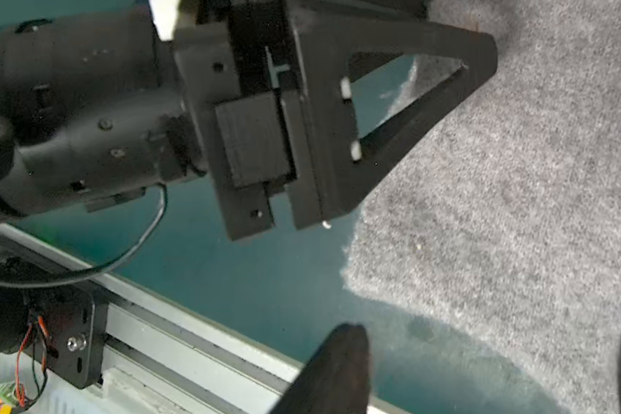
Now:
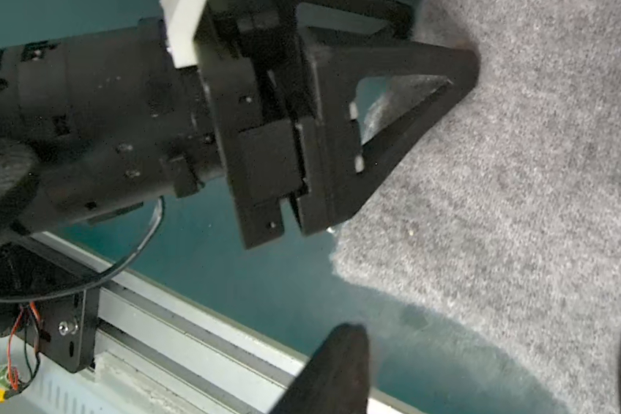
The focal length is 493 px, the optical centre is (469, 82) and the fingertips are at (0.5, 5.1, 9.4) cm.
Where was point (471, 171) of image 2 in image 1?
[475, 186]
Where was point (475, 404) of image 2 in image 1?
out of view
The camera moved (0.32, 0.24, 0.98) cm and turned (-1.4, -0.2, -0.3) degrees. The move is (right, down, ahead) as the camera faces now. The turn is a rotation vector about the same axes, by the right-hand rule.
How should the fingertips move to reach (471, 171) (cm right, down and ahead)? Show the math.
In image 1: (475, 186)
Lens distortion: small
With the camera's turn undone = (475, 186) rotated by (1.4, 0.2, 0.3) degrees = (476, 174)
Shift in x = 476 - 471 = 5 px, too small to triangulate
Estimated depth ~ 21.4 cm
Right of the camera ~ 0.1 cm
Down from the camera ~ 3.6 cm
Offset = (right, down, depth) - fingertips = (0.1, 3.6, 21.4) - (0.5, 5.1, 9.4) = (-0.4, -1.5, 12.0) cm
Would the fingertips close on that exact spot? no
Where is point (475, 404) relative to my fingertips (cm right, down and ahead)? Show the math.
In image 1: out of view, so can't triangulate
Estimated depth ~ 24.5 cm
Right of the camera ~ 0.3 cm
Down from the camera ~ 14.9 cm
Offset = (right, down, depth) - fingertips = (0.3, 14.9, 24.5) - (0.5, 5.1, 9.4) = (-0.2, 9.8, 15.1) cm
Would the fingertips close on that exact spot? no
